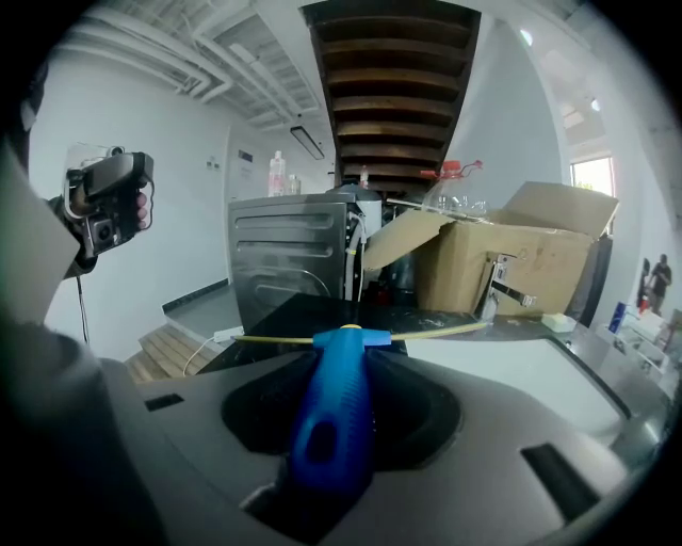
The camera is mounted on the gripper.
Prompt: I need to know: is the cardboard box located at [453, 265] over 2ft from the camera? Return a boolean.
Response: false

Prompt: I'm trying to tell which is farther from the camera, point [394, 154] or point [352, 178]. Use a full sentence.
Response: Of point [394, 154] and point [352, 178], the more remote from the camera is point [352, 178].

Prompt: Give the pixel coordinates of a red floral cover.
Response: No red floral cover in view, so I can't say.

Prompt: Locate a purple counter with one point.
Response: No purple counter in view, so I can't say.

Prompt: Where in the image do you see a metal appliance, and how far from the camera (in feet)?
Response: [289, 252], 1.8ft

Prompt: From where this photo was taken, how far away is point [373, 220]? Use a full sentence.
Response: In camera coordinates, point [373, 220] has a depth of 4.0ft.

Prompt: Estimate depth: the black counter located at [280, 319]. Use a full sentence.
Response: The depth of the black counter located at [280, 319] is 1.0ft.

